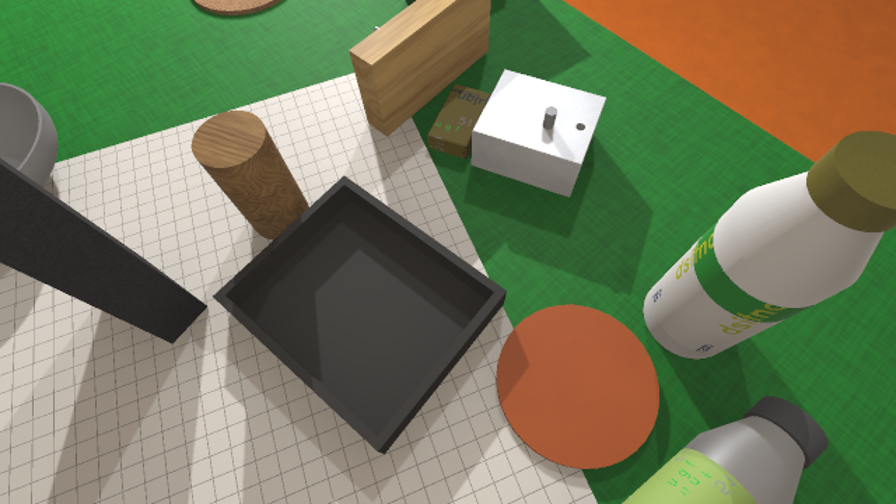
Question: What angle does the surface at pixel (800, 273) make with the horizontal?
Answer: 68 deg

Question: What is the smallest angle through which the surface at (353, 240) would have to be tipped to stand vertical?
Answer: 90 deg

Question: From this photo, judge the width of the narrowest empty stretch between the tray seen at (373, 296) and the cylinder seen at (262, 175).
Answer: 0.3 inches

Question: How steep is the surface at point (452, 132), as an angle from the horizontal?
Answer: 0 deg

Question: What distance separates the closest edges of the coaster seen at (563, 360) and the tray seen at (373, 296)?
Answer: 0.5 inches

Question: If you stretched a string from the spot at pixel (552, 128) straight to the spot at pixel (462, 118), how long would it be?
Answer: 2.6 inches

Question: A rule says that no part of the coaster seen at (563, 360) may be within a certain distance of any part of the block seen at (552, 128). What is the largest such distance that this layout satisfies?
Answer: 3.1 inches

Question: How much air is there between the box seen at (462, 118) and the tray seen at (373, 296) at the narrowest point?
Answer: 2.5 inches

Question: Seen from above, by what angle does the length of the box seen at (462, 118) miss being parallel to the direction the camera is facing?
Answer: 25 deg

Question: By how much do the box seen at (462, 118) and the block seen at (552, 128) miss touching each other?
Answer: 0.2 inches

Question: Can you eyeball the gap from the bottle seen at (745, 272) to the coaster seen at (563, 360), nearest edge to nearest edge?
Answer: 0.4 inches

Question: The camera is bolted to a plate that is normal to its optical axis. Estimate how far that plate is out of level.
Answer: 27 deg

